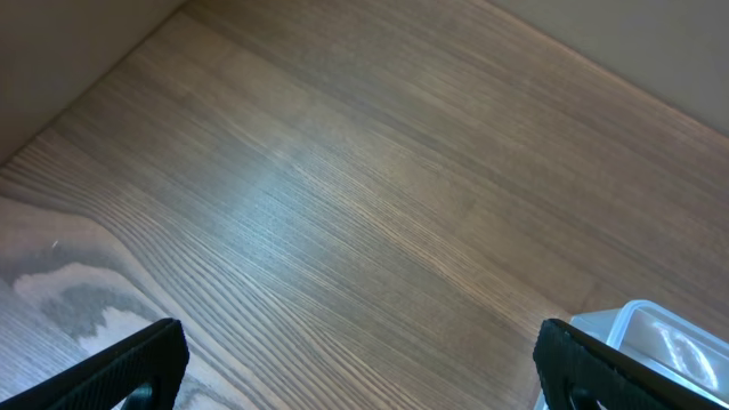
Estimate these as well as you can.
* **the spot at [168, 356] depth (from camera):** 87 millimetres
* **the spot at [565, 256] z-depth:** 427 millimetres
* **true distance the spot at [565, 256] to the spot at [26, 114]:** 631 millimetres
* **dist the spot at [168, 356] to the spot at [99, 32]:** 489 millimetres
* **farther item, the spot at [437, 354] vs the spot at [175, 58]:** the spot at [175, 58]
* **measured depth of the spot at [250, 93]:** 466 millimetres
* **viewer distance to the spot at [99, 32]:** 427 millimetres
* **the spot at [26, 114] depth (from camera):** 410 millimetres
